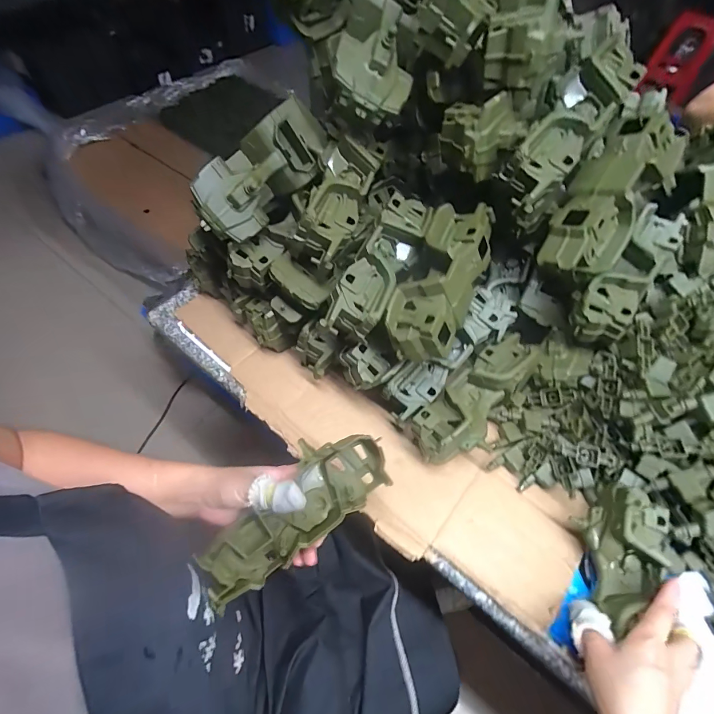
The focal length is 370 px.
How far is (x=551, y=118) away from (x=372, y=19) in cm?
21.5

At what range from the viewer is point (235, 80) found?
208.1cm

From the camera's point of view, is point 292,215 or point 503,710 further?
point 503,710

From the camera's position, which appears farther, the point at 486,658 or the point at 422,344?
the point at 486,658

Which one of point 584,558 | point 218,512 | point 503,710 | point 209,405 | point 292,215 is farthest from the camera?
point 209,405

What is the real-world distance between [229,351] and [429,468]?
0.307 m

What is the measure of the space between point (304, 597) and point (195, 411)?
3.111 ft

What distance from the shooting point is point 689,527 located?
361 mm

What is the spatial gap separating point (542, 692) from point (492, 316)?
2.861ft

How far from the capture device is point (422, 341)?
13.73 inches

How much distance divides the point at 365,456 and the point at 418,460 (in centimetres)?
11.6

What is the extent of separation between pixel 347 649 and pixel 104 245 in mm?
1764

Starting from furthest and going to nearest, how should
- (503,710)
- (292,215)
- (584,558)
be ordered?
(503,710) → (292,215) → (584,558)

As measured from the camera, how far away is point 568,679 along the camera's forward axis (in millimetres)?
346

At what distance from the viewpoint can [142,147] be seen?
6.133 ft

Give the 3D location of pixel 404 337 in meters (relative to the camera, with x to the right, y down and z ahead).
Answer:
(0.046, -0.018, 0.350)

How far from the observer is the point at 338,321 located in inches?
15.11

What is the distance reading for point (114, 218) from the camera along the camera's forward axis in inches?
60.28

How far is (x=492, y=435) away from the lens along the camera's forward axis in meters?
0.463

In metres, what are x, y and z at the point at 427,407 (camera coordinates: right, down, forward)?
(0.080, 0.058, 0.422)

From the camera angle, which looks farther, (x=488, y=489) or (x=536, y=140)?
(x=488, y=489)

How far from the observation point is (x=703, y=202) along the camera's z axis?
0.442m

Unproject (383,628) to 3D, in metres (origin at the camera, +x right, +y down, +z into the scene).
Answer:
(0.035, 0.354, 0.479)
